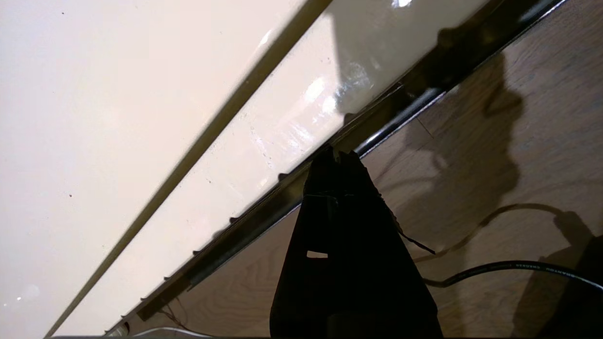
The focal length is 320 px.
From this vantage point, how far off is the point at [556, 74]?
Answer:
Maybe 16.7in.
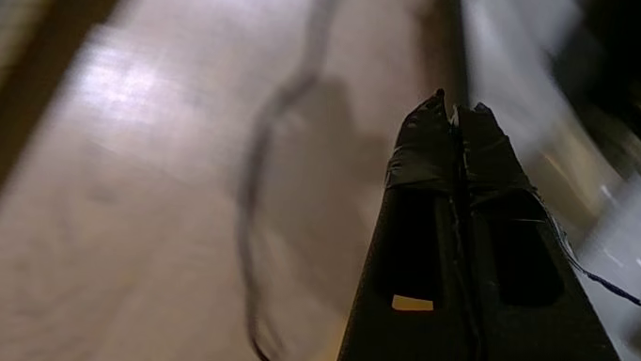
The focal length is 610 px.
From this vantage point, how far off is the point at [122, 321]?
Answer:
Maybe 30.1in.
